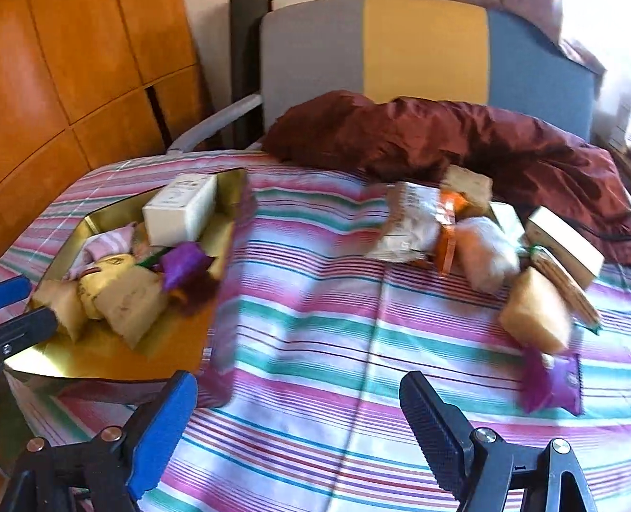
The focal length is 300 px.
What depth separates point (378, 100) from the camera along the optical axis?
2.689 feet

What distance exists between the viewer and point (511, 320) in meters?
0.192

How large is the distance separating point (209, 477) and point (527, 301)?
10.79 inches

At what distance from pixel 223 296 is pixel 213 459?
0.391 feet

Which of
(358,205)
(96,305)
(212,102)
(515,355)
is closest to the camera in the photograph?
(515,355)

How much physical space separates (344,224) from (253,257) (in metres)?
0.113

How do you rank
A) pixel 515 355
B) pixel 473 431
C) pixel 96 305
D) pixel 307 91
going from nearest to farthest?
pixel 473 431, pixel 515 355, pixel 96 305, pixel 307 91

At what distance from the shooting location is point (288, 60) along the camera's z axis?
853mm

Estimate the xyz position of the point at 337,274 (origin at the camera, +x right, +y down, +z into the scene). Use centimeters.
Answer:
(2.1, 1.8, 27.6)

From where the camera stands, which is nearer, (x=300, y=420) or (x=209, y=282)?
(x=300, y=420)

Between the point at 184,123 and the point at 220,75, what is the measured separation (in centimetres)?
31.3

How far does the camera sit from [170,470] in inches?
5.85

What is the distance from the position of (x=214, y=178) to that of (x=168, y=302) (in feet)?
0.541

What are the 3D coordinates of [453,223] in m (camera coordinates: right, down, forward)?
(0.121, -0.031, 0.238)

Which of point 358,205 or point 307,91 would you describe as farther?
point 307,91

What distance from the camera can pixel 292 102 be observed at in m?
0.937

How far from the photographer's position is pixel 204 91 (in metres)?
1.279

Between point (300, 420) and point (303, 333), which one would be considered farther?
point (303, 333)

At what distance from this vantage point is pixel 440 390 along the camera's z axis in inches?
7.25

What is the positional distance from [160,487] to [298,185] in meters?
0.376

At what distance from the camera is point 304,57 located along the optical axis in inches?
32.52

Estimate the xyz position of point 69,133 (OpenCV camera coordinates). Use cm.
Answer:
(-84.0, -46.8, 69.5)

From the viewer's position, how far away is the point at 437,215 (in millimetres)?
236
